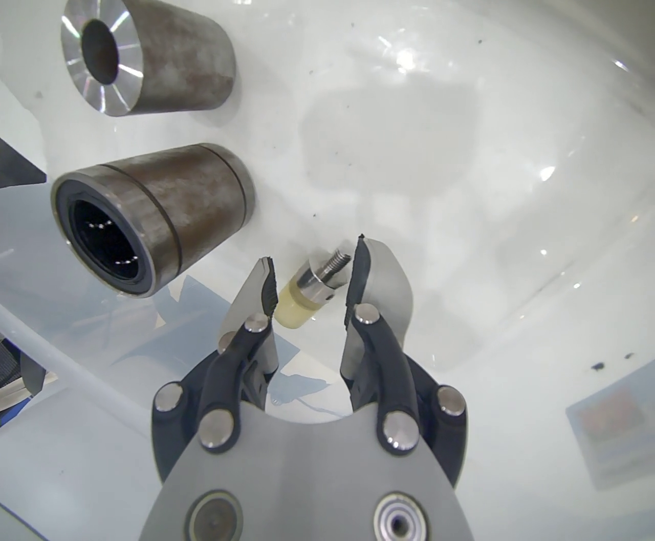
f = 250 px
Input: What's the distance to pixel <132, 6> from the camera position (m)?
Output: 0.064
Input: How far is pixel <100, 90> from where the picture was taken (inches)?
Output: 3.1
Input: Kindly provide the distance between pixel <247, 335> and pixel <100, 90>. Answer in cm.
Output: 9.8
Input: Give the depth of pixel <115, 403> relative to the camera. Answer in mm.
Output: 239
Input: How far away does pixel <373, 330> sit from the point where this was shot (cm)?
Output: 8.5
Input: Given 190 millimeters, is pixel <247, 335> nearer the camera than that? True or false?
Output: True.
